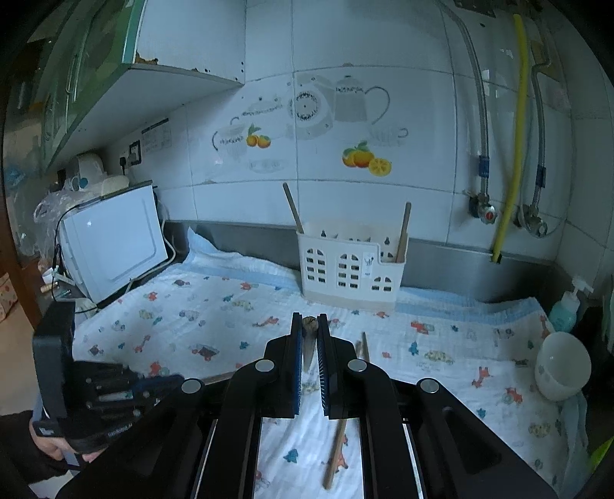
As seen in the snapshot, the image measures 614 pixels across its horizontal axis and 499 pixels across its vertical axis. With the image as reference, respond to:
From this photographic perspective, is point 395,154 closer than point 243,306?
Yes

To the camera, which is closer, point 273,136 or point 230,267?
point 273,136

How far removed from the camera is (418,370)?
0.296 metres

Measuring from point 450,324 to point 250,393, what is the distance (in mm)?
431

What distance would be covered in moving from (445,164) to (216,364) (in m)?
0.538

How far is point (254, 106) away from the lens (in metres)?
0.446

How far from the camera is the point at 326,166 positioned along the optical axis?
1.506 ft

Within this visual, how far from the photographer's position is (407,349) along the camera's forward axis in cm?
33.7

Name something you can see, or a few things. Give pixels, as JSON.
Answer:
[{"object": "bowl", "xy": [562, 365]}]

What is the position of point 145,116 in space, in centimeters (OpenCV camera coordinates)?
(-47.5, -42.9, 48.1)

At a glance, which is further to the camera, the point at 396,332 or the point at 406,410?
the point at 396,332

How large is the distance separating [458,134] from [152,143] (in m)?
0.851

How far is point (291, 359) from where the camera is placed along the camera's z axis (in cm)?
8.3

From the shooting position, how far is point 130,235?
51.7cm

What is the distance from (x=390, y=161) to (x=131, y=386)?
1.731 feet

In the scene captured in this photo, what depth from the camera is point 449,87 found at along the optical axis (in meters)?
0.295

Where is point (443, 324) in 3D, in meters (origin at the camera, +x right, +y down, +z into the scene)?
(0.256, 0.117, 0.377)

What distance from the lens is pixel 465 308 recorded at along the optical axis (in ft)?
1.330
